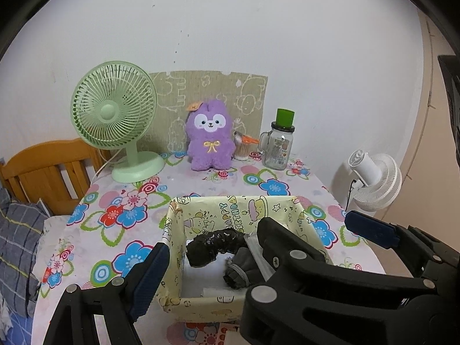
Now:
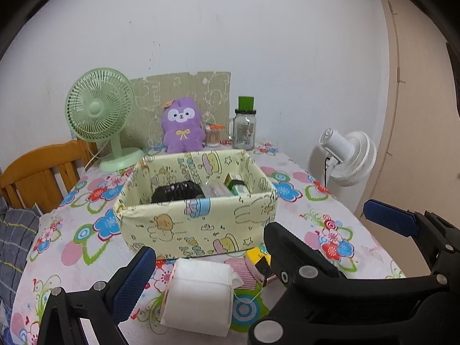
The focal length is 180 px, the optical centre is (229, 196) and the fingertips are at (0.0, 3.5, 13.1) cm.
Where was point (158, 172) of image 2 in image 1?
[193, 216]
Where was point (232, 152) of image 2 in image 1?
[282, 199]
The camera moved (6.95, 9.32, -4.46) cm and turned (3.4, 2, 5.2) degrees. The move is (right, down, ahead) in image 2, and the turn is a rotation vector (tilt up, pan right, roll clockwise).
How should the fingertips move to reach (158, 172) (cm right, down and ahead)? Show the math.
Same point in image 1: (193, 216)
Lens distortion: small
With the camera's turn undone = (193, 216) rotated by (-3.4, -2, -5.2) degrees = (189, 231)
Shift in y = 231 − 172 = 59 px
Pixels from centre = 231 − 196 = 35 px
Depth = (focal length × move down − pixels from centre × move ahead) / shift = (180 × 9.32 − 35 × (-4.46)) / 59 = (1677.6 − (-156.1)) / 59 = 1833.7 / 59 = 31.1 cm
Right of the camera ≈ -13.1 cm
Down from the camera ≈ -4.5 cm
Offset = (right, down, depth) − fingertips = (-13.1, -4.5, 31.1) − (0.0, 3.5, 13.1) = (-13.1, -8.0, 18.0) cm
Between the fingers? no
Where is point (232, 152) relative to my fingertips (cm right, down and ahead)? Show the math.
Same point in image 1: (282, 199)
Lens distortion: small
With the camera's turn undone = (282, 199) rotated by (-3.4, -2, -5.2) degrees = (276, 205)
Shift in y = 205 − 152 = 53 px
Pixels from centre = 205 − 196 = 9 px
Depth = (focal length × move down − pixels from centre × move ahead) / shift = (180 × 9.32 − 9 × (-4.46)) / 53 = (1677.6 − (-40.14)) / 53 = 1717.74 / 53 = 32.4 cm
Right of the camera ≈ 0.6 cm
Down from the camera ≈ -8.1 cm
Offset = (right, down, depth) − fingertips = (0.6, -8.1, 32.4) − (0.0, 3.5, 13.1) = (0.6, -11.6, 19.3) cm
Between the fingers? no
